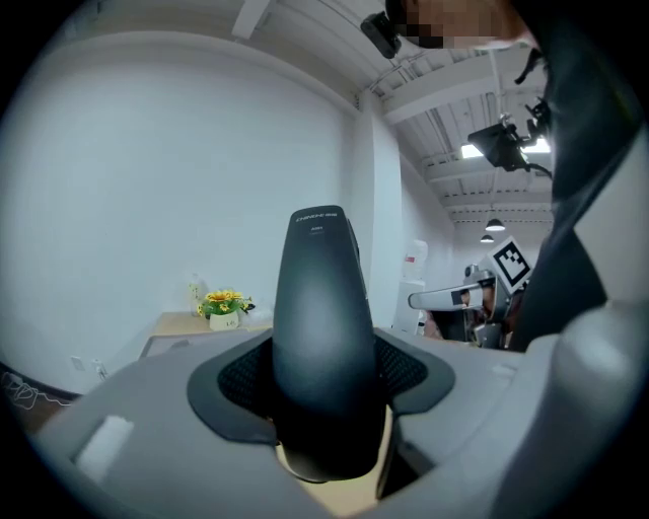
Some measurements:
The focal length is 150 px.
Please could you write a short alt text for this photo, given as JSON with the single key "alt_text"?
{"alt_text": "Fisheye view of a white-walled room with a dark gripper-like device in front and a pot of yellow flowers behind it"}
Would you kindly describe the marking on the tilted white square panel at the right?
It has a blocky black-and-white pattern, like a fiducial marker.
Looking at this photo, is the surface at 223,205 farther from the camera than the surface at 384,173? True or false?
False
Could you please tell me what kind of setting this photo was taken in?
An indoor room with white walls
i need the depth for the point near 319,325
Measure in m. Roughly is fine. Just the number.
0.08
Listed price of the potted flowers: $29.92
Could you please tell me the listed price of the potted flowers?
$29.92
